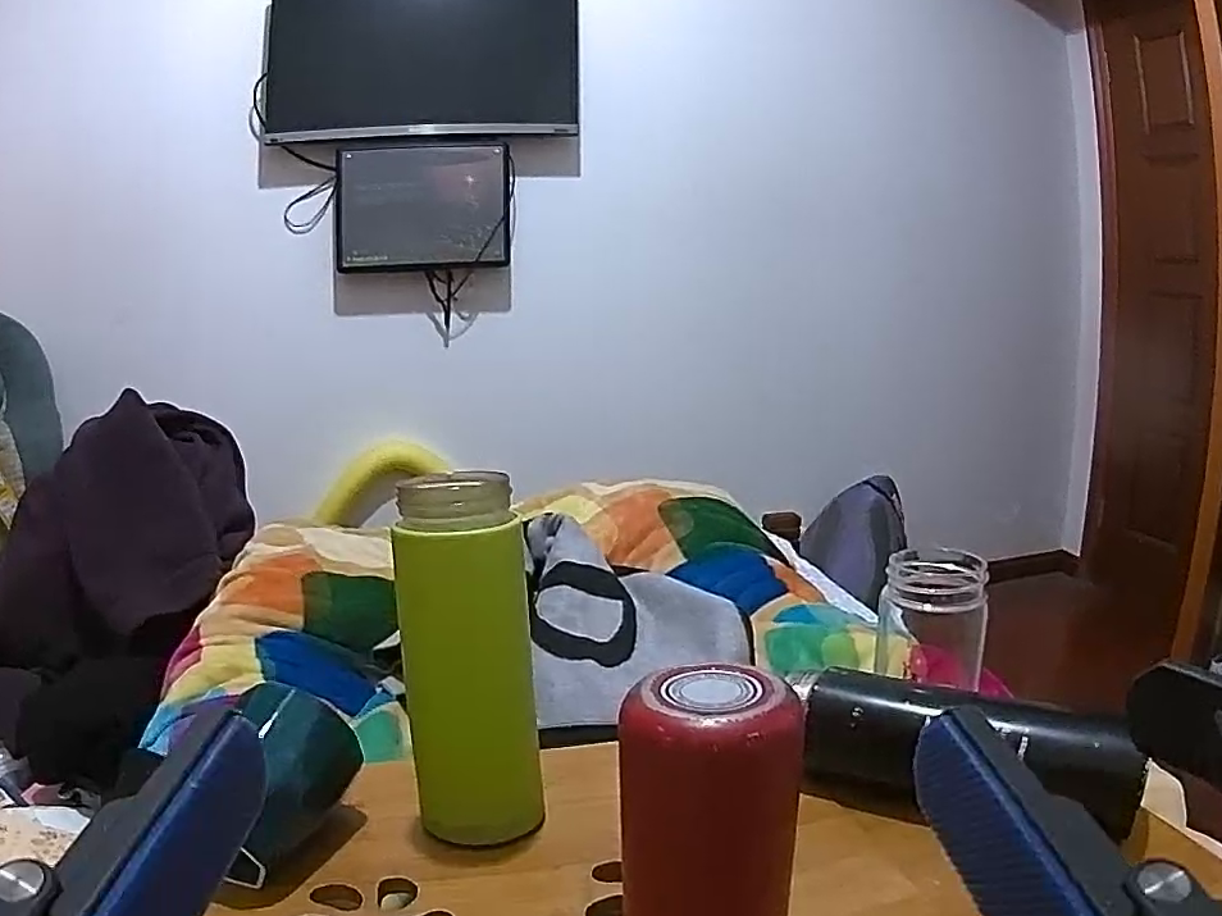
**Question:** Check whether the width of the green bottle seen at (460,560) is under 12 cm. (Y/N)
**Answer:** Y

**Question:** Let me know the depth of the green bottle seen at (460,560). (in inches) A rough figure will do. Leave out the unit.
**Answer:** 13

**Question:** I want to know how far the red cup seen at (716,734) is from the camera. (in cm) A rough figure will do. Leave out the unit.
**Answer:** 22

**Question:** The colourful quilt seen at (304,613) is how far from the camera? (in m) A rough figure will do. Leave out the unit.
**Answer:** 0.86

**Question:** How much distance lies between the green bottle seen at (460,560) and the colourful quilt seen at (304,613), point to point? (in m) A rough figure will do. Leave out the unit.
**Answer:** 0.60

